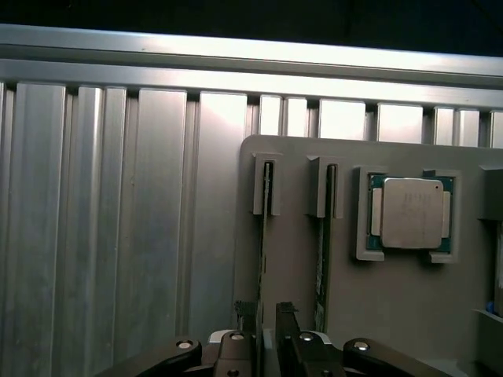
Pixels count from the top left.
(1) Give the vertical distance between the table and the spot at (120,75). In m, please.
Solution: Roughly 0.000 m
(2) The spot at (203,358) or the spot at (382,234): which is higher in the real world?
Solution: The spot at (203,358)
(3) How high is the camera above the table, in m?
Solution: Roughly 0.201 m
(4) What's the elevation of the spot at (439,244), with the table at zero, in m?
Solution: Roughly 0.020 m
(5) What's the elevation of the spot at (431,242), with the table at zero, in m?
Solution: Roughly 0.020 m
